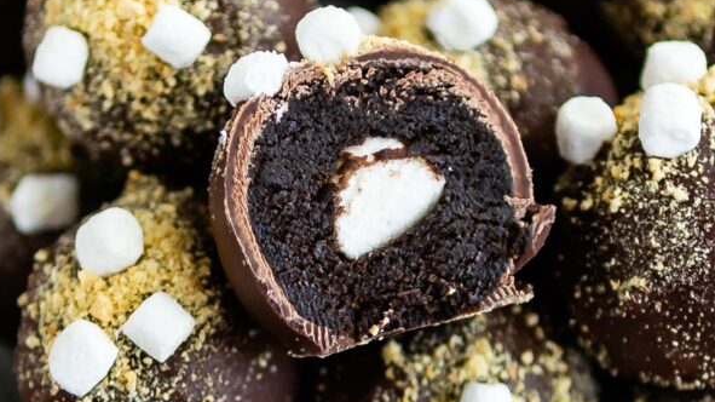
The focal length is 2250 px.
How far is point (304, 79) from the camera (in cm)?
24.2
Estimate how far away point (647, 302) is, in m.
0.246
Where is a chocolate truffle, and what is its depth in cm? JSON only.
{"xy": [369, 191], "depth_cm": 24.5}
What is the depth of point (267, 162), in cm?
24.2
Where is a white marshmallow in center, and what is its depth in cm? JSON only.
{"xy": [385, 202], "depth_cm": 24.6}
